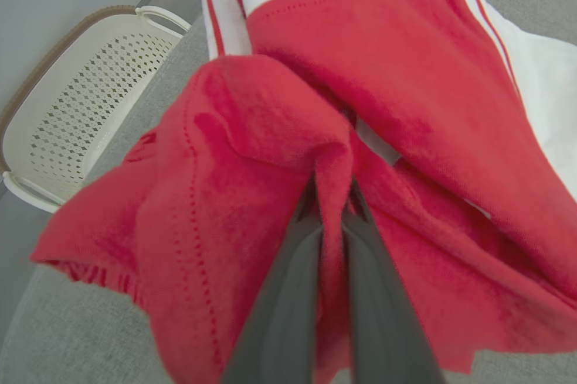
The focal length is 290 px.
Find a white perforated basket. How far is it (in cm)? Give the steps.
Pixel: (77, 96)
Opposite edges: (13, 192), (138, 8)
Size in the image = sqrt((138 - 13)^2 + (192 - 8)^2) = 222 px
Actual size ≈ 30.1 cm
Depth = focal length * actual size / size in the image = 290 * 30.1 / 222 = 39.3 cm
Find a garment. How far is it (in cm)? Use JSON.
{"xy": [384, 86], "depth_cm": 10.1}
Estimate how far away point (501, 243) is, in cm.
10.6
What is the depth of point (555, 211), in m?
0.103
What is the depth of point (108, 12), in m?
0.401
